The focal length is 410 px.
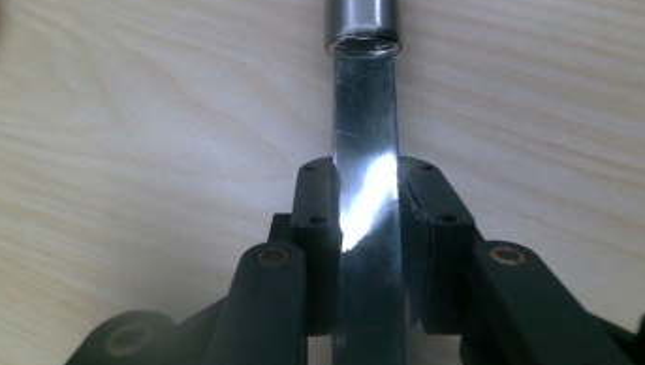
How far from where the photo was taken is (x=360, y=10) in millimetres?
82

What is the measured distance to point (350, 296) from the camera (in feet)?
0.261

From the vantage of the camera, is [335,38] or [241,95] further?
[241,95]

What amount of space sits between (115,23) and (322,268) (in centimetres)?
11.6

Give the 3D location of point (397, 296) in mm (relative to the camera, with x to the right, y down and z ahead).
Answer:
(14, 22, 78)

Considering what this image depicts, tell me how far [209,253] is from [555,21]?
0.125 meters

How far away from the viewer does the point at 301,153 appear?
0.391 ft

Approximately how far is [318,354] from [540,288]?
1.94 inches

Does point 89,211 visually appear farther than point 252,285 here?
Yes

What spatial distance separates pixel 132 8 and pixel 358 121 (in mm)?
101

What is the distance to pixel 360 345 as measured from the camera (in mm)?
78

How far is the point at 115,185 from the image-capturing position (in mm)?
121

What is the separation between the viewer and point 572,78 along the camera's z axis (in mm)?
118

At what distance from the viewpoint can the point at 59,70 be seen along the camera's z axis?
0.133 m

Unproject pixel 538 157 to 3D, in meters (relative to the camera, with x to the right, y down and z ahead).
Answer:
(0.061, -0.007, 0.113)

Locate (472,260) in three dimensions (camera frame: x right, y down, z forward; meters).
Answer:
(0.025, 0.013, 0.068)

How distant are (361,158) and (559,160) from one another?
6.5cm

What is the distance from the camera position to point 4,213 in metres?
0.122

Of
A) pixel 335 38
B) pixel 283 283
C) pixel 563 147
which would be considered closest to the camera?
pixel 283 283

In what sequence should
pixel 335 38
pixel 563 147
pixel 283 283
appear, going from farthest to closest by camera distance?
pixel 563 147
pixel 335 38
pixel 283 283

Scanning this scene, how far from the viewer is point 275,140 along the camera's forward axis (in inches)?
4.76

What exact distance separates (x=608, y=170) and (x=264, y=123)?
0.098 meters
